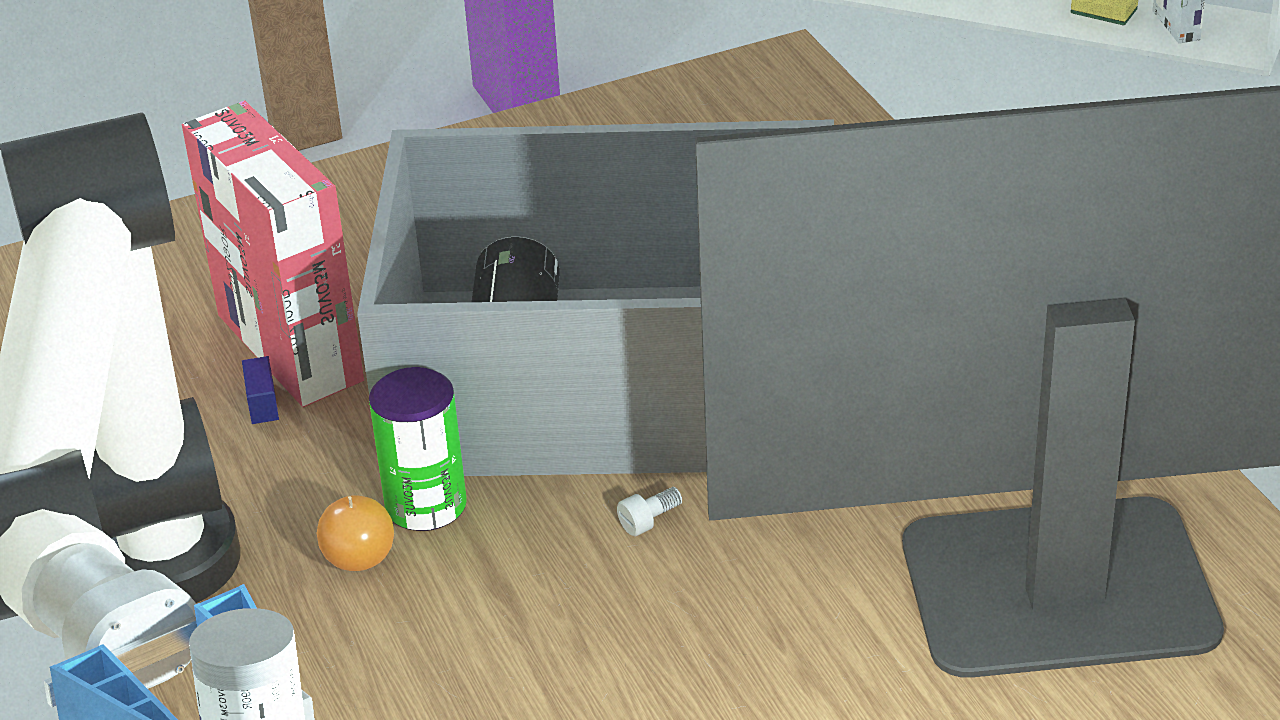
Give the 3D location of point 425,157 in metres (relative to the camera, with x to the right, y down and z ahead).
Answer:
(-0.185, -0.175, 2.081)

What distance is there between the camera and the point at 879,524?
191.1 cm

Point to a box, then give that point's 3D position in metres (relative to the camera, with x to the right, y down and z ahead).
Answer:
(275, 251), at (-0.296, -0.088, 1.954)

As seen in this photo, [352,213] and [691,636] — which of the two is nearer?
[691,636]

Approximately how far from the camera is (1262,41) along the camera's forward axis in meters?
3.592

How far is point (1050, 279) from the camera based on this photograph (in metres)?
1.653

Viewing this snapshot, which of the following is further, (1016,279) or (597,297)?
(597,297)

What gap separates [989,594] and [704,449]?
0.268m

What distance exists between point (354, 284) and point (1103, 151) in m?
0.828

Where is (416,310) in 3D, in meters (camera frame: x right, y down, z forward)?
(-0.174, -0.039, 1.875)

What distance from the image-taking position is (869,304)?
1.652m

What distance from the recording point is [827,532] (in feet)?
6.253

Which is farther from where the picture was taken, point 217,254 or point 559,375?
point 217,254

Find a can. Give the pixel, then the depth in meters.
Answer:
(418, 448), 1.868 meters

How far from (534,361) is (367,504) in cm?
17.2

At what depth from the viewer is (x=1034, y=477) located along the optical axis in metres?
1.762

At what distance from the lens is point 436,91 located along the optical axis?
3600 millimetres

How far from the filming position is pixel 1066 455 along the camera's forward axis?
1.720 meters

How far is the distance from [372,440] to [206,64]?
180.4cm
